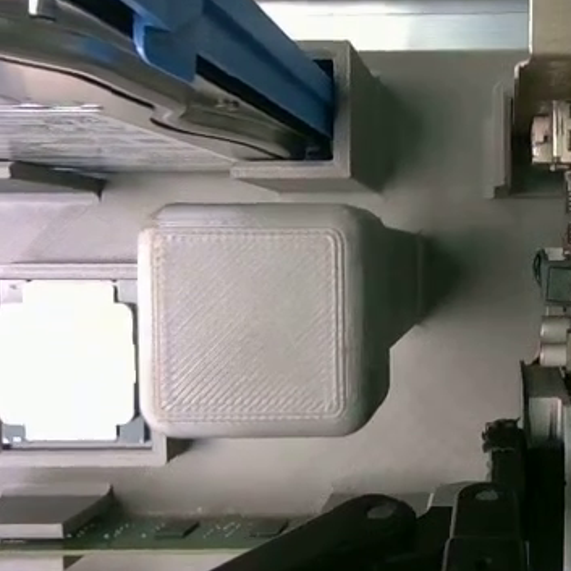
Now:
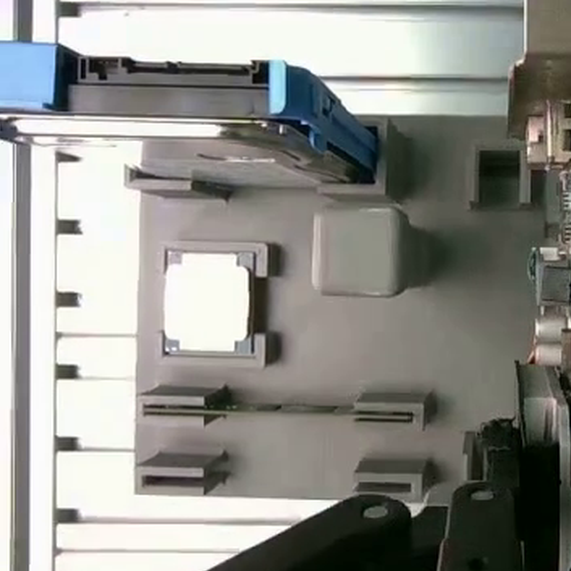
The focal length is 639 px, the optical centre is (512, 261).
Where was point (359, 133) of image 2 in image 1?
[294, 62]
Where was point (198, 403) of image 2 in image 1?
[52, 534]
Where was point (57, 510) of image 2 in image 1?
out of view
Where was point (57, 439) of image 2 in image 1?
out of view
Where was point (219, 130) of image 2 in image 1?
out of view
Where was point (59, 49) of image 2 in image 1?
out of view
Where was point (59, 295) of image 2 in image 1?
out of view
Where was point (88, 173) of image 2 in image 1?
out of view
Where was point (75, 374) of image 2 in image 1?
out of view
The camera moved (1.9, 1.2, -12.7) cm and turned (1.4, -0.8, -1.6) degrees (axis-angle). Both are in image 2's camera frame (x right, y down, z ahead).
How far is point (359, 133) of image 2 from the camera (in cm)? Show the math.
Match in image 1: (294, 62)
Lens distortion: small
Without the rotation = (294, 62) rotated by (-1.4, 0.8, 1.6) degrees = (311, 74)
Parallax in y = 74 − 133 = -59 px
Pixels from centre = 74 − 261 = -187 px
Depth = (focal length × move down − pixels from centre × move ahead) ÷ parallax = (639 × 1.2 − (-187) × (-12.7)) ÷ (-59) = (766.8 − 2374.9) ÷ (-59) = -1608.1 ÷ (-59) = 27.3 cm
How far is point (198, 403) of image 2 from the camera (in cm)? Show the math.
Match in image 1: (52, 534)
Lens distortion: too large to triangulate
Estimated depth ≈ 31.7 cm
